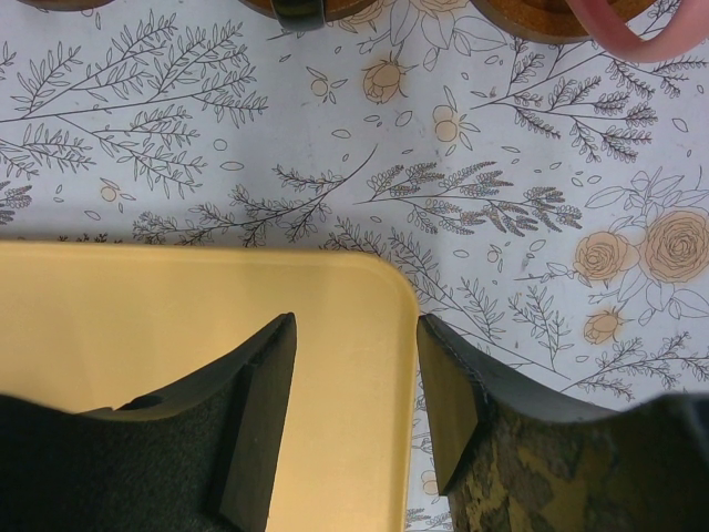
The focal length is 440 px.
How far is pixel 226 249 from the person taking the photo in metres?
0.217

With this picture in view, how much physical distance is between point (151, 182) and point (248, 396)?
0.539ft

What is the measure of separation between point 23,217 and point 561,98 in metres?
0.273

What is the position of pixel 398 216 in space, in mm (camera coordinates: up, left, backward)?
(27, -20, -219)

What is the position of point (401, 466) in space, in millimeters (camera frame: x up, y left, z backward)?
(-111, -25, -246)

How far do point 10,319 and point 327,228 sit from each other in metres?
0.176

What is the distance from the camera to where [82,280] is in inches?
8.80

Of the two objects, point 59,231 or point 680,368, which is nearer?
point 59,231

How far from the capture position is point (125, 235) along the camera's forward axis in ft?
0.722

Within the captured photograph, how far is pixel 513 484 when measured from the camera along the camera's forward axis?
0.063 m

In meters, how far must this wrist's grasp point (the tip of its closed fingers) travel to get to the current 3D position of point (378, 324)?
0.082

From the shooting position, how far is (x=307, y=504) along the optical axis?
0.838 ft

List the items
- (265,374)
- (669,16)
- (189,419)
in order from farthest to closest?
1. (669,16)
2. (265,374)
3. (189,419)

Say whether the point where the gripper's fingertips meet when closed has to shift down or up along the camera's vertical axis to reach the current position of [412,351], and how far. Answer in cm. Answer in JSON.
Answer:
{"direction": "down", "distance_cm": 2.4}

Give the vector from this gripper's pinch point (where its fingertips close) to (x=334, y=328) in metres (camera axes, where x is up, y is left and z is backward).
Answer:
(-0.012, 0.012, -0.082)

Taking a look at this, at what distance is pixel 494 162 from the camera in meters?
0.213

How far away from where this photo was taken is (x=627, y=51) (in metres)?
0.138

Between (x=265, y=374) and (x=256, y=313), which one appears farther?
(x=256, y=313)

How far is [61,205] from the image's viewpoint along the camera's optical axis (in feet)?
0.708

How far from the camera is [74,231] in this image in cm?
21.9

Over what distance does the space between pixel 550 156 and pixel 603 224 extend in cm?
4.6

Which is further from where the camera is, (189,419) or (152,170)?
(152,170)

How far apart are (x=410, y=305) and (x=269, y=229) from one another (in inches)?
3.22

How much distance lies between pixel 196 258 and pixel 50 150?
0.285ft

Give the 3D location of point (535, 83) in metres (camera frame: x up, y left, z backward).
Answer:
(0.089, -0.084, -0.204)

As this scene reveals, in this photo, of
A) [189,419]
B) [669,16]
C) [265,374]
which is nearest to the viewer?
[189,419]

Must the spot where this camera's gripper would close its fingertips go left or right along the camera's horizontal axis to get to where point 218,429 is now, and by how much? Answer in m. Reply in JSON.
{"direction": "left", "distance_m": 0.022}
